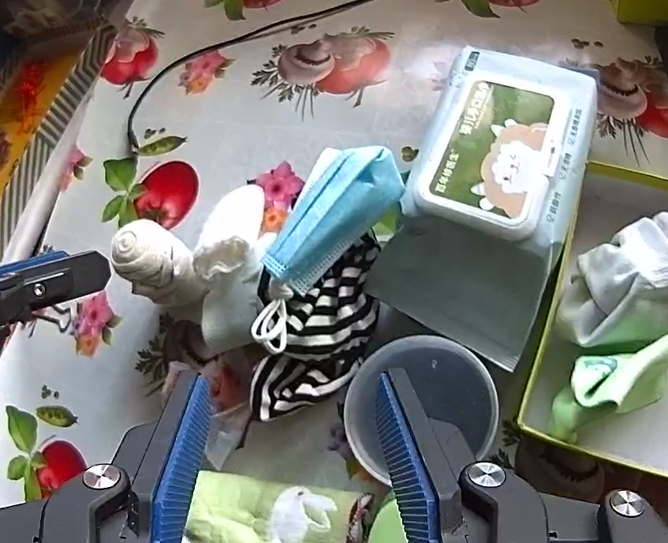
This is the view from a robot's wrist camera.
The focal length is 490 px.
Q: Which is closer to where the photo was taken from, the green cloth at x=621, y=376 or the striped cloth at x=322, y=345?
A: Measured from the camera, the closer of the green cloth at x=621, y=376 and the striped cloth at x=322, y=345 is the green cloth.
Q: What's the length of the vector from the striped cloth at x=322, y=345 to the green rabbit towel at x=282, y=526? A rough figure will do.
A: The real-world distance between the striped cloth at x=322, y=345 and the green rabbit towel at x=282, y=526 is approximately 0.10m.
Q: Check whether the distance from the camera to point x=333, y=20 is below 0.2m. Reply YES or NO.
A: NO
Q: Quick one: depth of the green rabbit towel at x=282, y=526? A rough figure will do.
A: The camera is separated from the green rabbit towel at x=282, y=526 by 0.23m.
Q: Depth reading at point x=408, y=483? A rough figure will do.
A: Point x=408, y=483 lies at roughly 0.09m from the camera.
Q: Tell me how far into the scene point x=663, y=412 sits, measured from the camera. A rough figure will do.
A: Point x=663, y=412 sits 0.22m from the camera.
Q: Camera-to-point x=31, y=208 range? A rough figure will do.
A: The z-distance from the camera to point x=31, y=208 is 0.46m.
